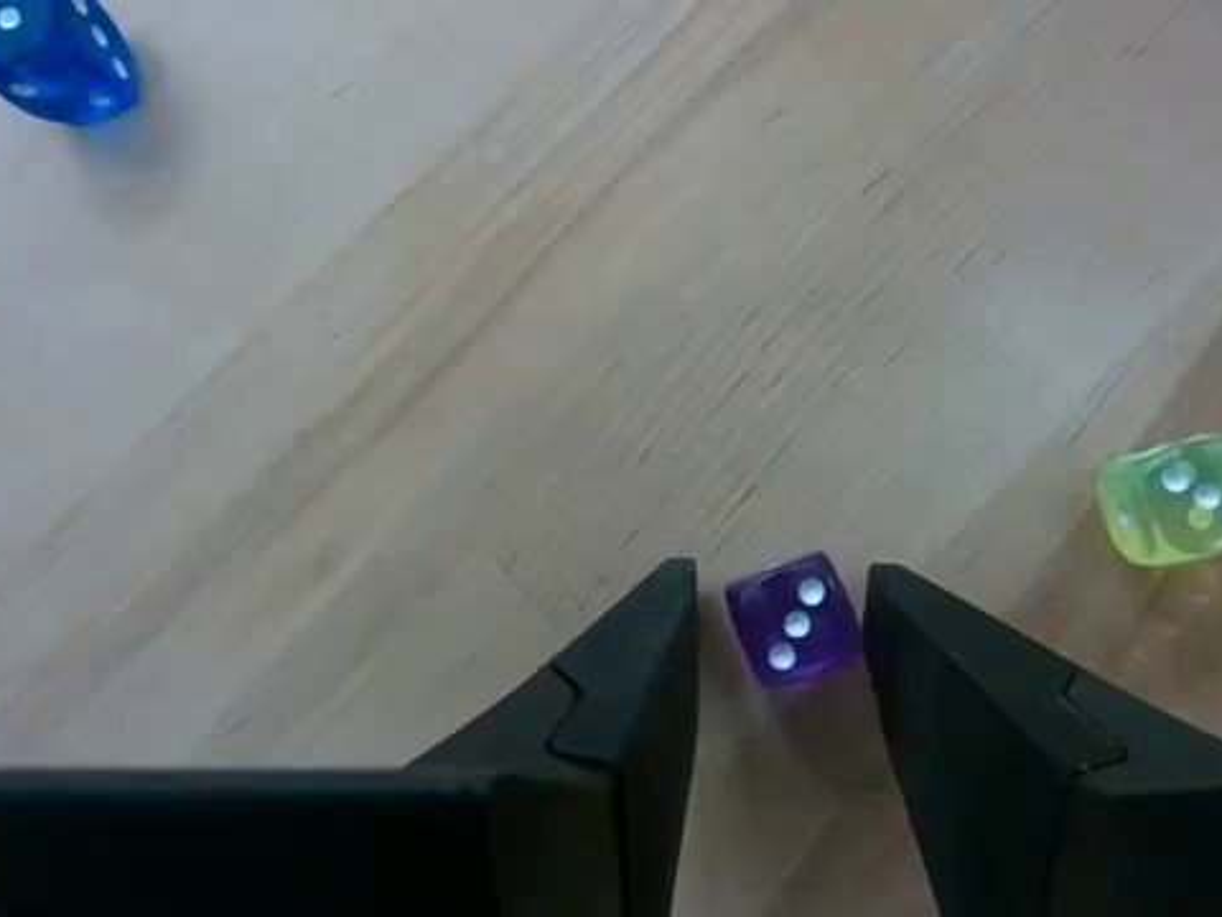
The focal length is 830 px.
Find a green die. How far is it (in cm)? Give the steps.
Location: (1179, 500)
Edge pixels: (1168, 442), (1198, 560)
Apparent size = √((1198 − 1168)² + (560 − 442)²) = 122 px
Actual size ≈ 1.4 cm
Distance = focal length × actual size ÷ apparent size = 830 × 1.4 ÷ 122 = 9.5 cm
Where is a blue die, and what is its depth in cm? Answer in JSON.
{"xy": [52, 59], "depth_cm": 10.4}
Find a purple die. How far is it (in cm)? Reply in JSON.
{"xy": [793, 625], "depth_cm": 9.9}
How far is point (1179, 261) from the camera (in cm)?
10.5
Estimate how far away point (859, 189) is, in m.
0.107
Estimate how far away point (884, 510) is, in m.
0.104
